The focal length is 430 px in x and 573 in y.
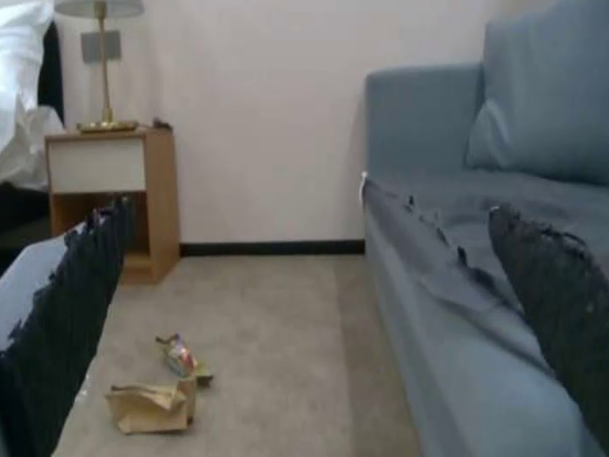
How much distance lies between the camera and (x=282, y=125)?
1.816 metres

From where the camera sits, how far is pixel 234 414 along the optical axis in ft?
2.961

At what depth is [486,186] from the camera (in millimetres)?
1055

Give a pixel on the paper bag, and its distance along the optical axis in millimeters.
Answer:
(151,407), 846 millimeters

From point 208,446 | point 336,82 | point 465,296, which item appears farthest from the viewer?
point 336,82

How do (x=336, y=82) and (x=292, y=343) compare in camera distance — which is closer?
(x=292, y=343)

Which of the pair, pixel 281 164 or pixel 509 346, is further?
pixel 281 164

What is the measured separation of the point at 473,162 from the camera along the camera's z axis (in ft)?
5.084

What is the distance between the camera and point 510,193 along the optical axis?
96.9 cm

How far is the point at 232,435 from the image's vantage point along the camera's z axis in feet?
2.762

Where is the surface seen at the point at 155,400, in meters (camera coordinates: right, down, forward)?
(-0.299, 0.257, 0.828)

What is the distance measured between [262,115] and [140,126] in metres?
0.510

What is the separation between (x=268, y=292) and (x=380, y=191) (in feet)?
1.830

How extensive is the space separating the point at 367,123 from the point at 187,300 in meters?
0.854

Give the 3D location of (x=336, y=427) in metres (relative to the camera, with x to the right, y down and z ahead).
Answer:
(0.064, 0.304, 0.877)

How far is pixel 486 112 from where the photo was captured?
150.5 cm

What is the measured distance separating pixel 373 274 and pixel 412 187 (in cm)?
30.9

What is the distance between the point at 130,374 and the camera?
1032mm
